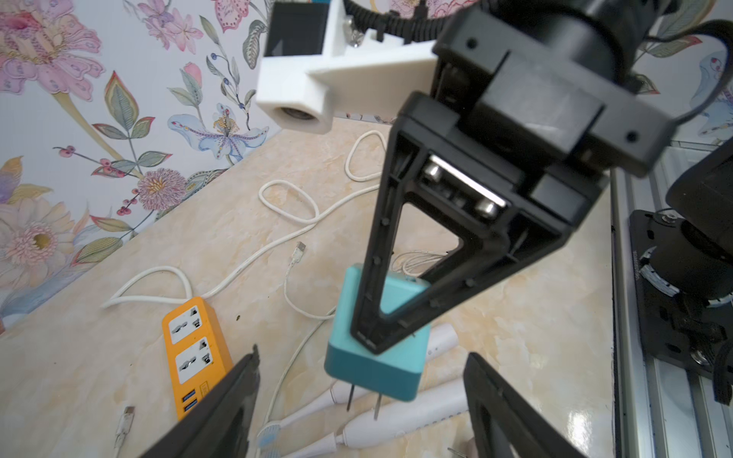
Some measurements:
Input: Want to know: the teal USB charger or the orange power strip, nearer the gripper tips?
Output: teal USB charger
